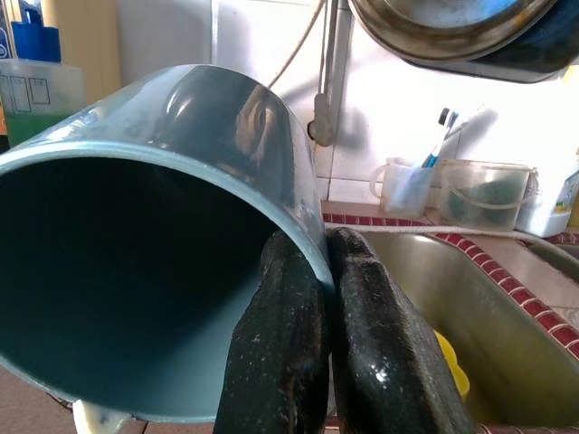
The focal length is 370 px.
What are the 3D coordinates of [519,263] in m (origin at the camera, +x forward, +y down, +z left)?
(0.429, 0.056, -0.267)

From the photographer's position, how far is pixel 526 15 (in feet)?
1.447

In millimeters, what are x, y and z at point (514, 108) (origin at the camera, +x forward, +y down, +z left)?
(549, -163, -333)

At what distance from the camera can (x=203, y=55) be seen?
0.514 metres

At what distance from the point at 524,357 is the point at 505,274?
9.4cm

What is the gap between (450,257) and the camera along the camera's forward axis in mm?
484

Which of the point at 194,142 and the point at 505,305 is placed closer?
the point at 194,142

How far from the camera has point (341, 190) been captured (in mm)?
586

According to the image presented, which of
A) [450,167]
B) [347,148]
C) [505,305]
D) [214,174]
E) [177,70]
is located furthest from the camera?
[347,148]

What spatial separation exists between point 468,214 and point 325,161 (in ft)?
0.718

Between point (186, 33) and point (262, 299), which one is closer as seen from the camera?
point (262, 299)

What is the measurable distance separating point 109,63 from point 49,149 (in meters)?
0.465

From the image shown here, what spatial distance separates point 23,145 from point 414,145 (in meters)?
0.559

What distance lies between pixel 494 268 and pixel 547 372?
12.9 cm

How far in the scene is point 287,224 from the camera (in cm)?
6.4

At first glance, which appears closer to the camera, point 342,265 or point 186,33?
point 342,265

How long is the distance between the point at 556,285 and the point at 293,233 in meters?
0.433

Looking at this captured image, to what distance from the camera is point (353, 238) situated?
0.284ft

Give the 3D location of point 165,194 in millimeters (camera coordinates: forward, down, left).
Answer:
(155, -9, 55)

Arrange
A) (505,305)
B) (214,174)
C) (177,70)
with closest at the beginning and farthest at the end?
(214,174)
(177,70)
(505,305)

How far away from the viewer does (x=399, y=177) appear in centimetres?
52.0

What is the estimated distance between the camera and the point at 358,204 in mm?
578

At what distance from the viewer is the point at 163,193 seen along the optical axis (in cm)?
15.5
